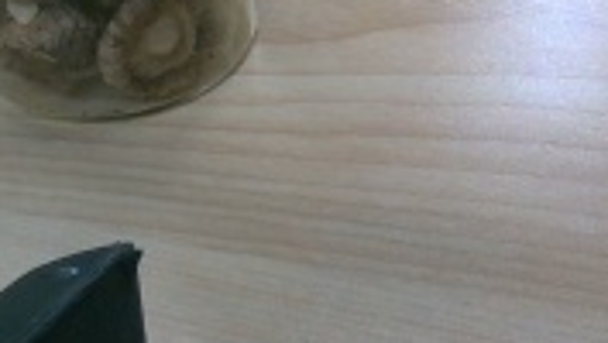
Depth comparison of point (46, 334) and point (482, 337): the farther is point (482, 337).
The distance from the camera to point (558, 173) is 15 centimeters.
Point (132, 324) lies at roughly 9 centimeters from the camera.
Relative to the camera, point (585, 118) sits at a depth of 16 centimeters.
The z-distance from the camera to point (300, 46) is 18 centimeters.
